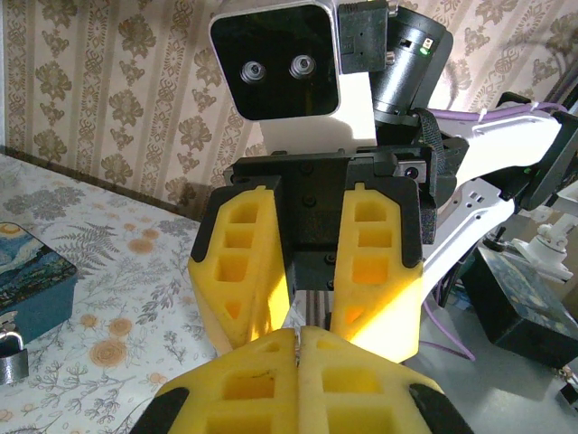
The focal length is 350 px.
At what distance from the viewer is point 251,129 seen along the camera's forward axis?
2.280 ft

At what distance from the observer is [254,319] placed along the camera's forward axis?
0.10 meters

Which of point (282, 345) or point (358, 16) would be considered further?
point (358, 16)

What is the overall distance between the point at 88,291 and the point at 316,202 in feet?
1.50

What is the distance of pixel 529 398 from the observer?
0.63m

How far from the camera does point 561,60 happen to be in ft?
2.03

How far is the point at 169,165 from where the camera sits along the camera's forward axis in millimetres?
740

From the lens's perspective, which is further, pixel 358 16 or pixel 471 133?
pixel 471 133

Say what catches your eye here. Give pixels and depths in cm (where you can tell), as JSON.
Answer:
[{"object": "small silvery padlock", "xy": [11, 354]}, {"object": "blue tin", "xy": [32, 280], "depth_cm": 38.1}]

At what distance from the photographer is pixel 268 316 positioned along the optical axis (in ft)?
0.39

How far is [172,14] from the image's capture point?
61.1cm

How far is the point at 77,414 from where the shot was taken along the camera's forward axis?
0.36 m

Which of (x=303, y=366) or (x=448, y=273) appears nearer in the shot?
(x=303, y=366)

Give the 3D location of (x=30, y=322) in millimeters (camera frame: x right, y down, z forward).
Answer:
(-287, 115, 381)

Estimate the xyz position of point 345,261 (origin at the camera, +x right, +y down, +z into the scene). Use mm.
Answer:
(16, 13, 107)

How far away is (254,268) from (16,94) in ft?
2.72

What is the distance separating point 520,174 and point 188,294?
48.6 cm

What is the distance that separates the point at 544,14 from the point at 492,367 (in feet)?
2.08
